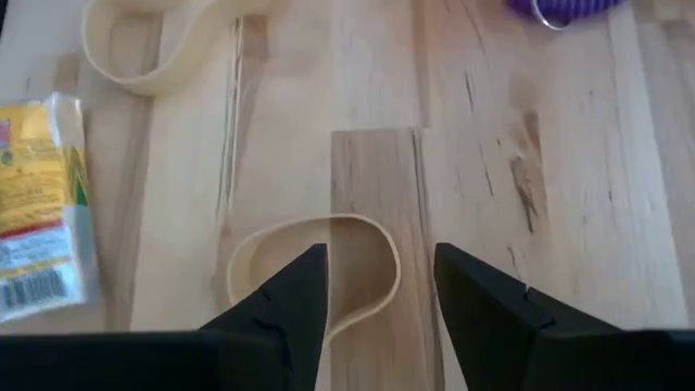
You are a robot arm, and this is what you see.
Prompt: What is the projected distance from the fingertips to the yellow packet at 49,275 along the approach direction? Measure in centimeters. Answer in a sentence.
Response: For the fingertips to be even with the yellow packet at 49,275, the arm must advance 2.3cm.

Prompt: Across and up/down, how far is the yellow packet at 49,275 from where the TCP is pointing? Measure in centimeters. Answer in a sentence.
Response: To line the gripper up with the yellow packet at 49,275, it should move 13.3cm to the left and 2.4cm down.

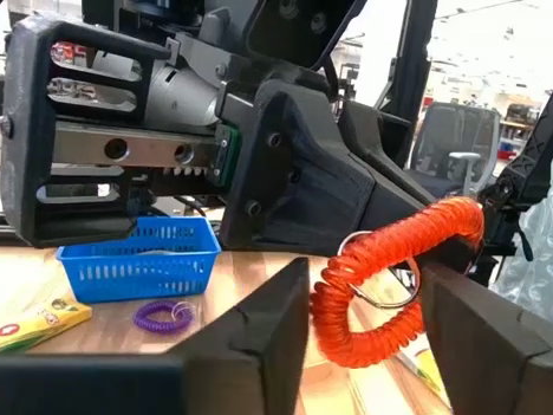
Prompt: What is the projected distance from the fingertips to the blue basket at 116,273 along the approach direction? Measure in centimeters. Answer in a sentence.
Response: For the fingertips to be even with the blue basket at 116,273, the arm must advance 24.3cm.

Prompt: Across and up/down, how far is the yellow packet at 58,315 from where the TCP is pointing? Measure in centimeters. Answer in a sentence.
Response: To line the gripper up with the yellow packet at 58,315, it should move 25.5cm to the left and 14.5cm down.

